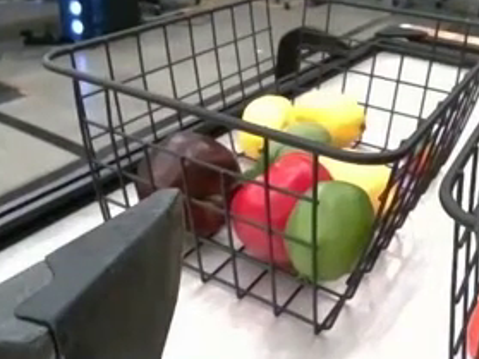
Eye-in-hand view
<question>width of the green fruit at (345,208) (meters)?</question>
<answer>I'd estimate 0.044 meters.</answer>
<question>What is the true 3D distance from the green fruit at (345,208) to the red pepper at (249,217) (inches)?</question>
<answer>About 2.4 inches.</answer>
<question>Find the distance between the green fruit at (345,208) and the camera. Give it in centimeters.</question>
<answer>About 29.6 centimeters from the camera.</answer>
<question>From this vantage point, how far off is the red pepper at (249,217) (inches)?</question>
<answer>That's 12.8 inches.</answer>
